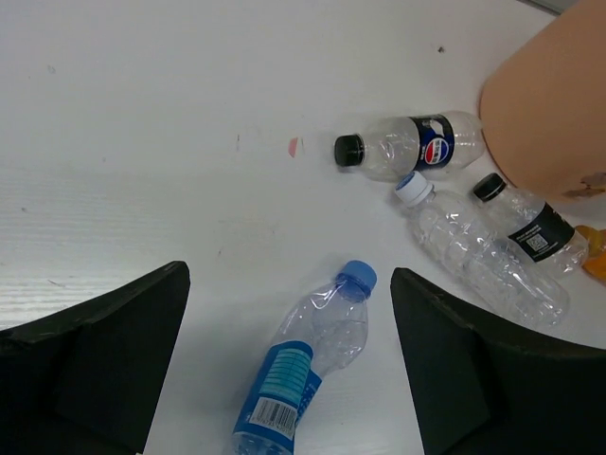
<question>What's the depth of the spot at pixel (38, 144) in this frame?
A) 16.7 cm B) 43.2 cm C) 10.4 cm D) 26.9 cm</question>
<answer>D</answer>
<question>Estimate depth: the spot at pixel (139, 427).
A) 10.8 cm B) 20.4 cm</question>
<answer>A</answer>
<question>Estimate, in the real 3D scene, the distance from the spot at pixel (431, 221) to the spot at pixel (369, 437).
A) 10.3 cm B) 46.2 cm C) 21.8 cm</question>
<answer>C</answer>
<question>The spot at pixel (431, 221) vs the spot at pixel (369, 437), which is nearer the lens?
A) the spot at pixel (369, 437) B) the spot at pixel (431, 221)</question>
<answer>A</answer>
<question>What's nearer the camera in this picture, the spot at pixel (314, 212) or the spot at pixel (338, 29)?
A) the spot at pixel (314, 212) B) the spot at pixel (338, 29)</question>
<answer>A</answer>
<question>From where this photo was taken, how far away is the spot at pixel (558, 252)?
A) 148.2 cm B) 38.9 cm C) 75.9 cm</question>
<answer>B</answer>
